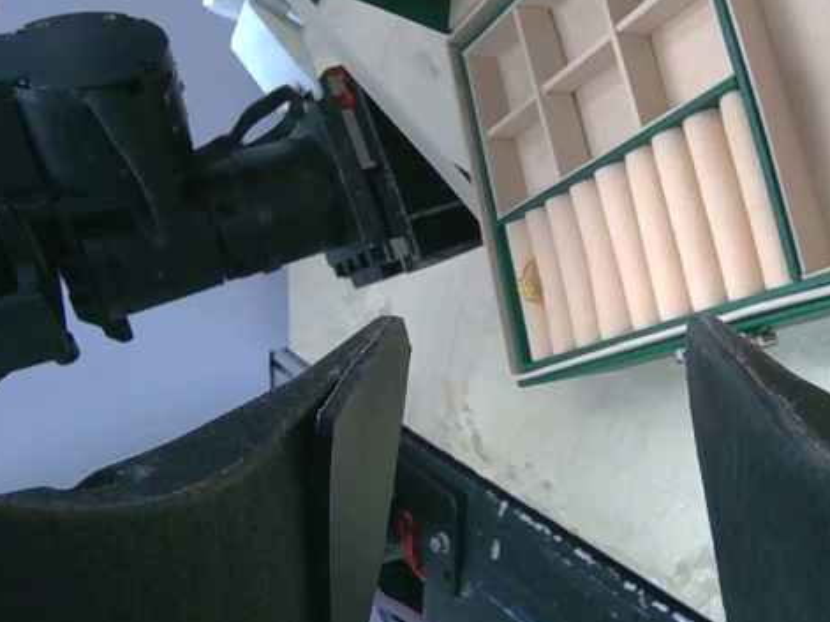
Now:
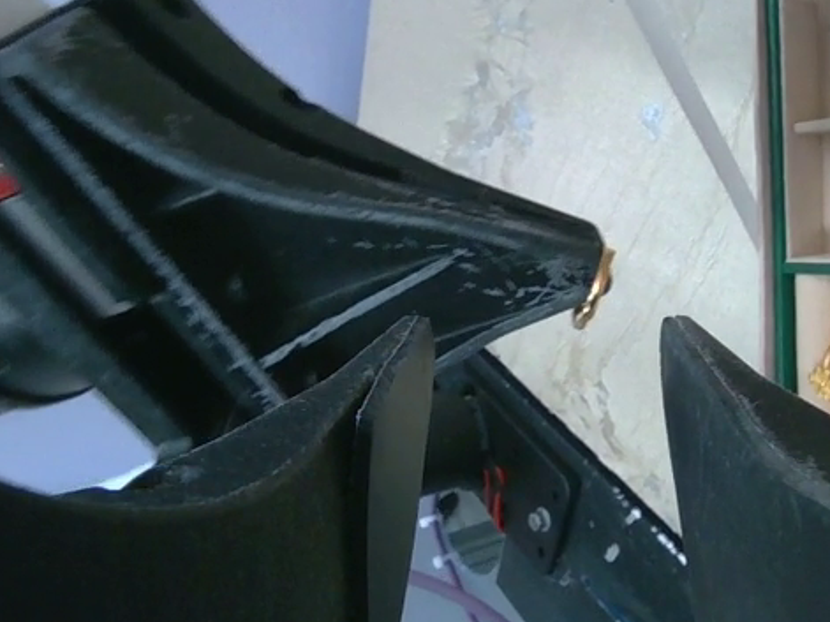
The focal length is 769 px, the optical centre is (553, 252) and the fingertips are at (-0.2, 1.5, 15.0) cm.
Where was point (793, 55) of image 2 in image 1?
[483, 92]
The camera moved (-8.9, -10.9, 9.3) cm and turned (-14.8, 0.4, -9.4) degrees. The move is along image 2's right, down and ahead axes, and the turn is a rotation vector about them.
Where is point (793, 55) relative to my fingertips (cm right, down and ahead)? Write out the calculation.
In image 1: (483, 92)
Lens distortion: small
With the camera's turn undone = (483, 92) rotated by (14.8, -0.4, 9.4) degrees = (518, -143)
Parallax in x = 518 - 793 = -275 px
Pixels from centre = 518 - 553 = -35 px
Depth = (focal length × move right - pixels from centre × move ahead) / parallax = (769 × (-8.9) - (-35) × 9.3) / (-275) = (-6844.1 - (-325.5)) / (-275) = -6518.6 / (-275) = 23.7 cm
Right of the camera = (x - centre x) × depth / focal length = (793 - 553) × 23.7 / 769 = 7.4 cm
Down from the camera = (y - centre y) × depth / focal length = (55 - 252) × 23.7 / 769 = -6.1 cm
Offset = (right, down, depth) - fingertips = (7.4, -6.1, 23.7) - (-0.2, 1.5, 15.0) = (7.6, -7.6, 8.7) cm
Is that point where the fingertips would close? no
